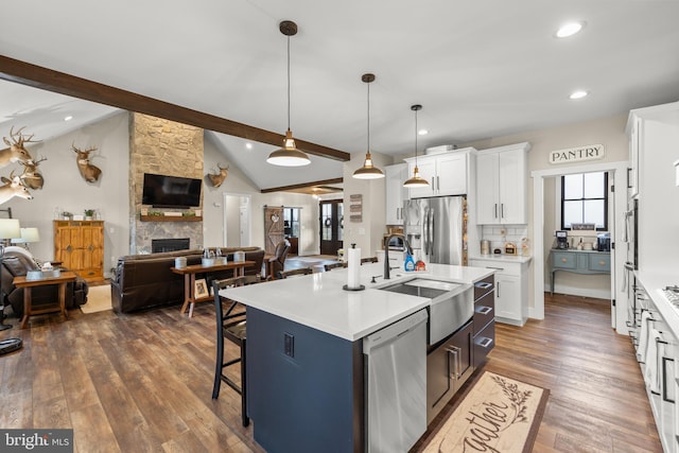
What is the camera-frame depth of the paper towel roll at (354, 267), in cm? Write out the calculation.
Edge pixels: (354, 247), (353, 289)
Physical size across the view ≈ 28.2 cm
Size in the image = √((354 − 353)² + (289 − 247)²) = 42 px
Focal length ≈ 310 px
Depth = focal length × physical size ÷ size in the image = 310 × 28.2 ÷ 42 = 208.1 cm
